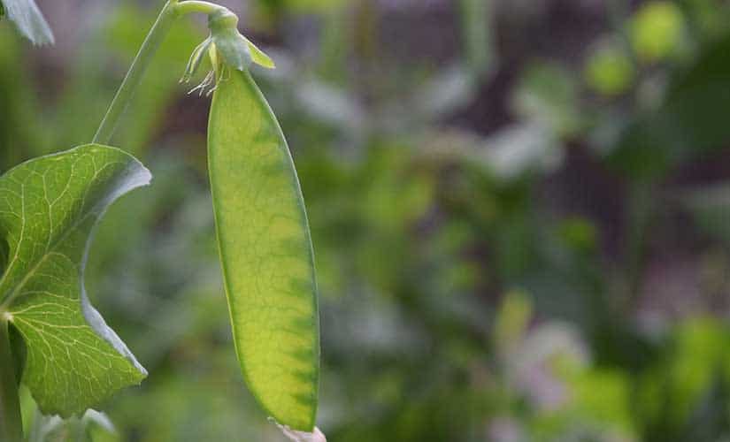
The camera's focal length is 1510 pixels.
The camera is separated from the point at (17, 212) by 308 mm.
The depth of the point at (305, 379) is 306 mm.
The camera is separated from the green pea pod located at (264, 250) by 304 mm.
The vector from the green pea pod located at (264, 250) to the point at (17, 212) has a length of 51 mm.
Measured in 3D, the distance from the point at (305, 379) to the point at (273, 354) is 8 mm.
